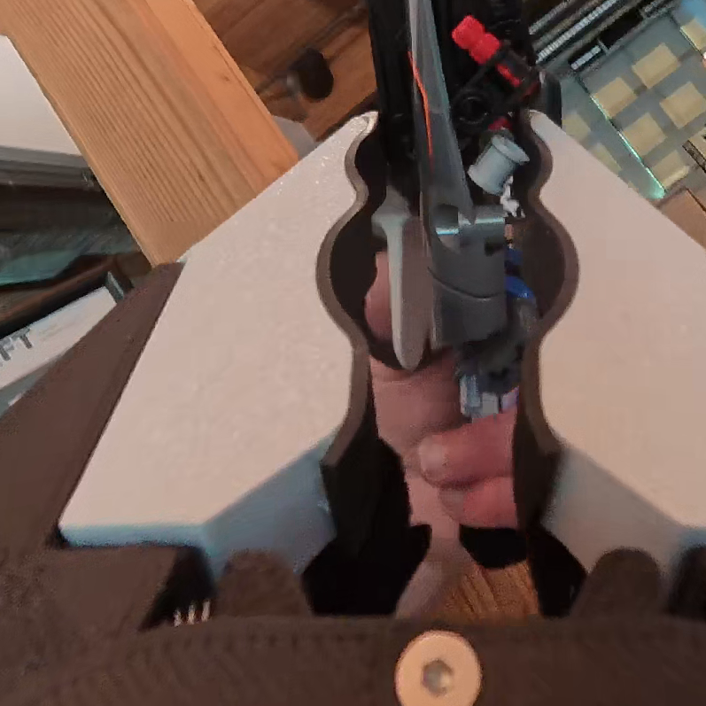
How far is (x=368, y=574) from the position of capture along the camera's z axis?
257 mm

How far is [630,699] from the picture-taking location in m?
0.05

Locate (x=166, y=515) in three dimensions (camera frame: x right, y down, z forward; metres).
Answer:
(-0.016, 0.013, 0.071)

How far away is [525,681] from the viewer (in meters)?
0.06

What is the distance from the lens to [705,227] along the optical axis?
2.512 ft

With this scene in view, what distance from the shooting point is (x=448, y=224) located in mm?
132

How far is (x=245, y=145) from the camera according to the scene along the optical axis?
828 millimetres

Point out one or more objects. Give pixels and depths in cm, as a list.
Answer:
- larger built model (467,272): 13.8 cm

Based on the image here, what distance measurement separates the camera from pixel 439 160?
0.12 m

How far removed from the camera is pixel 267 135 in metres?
0.90
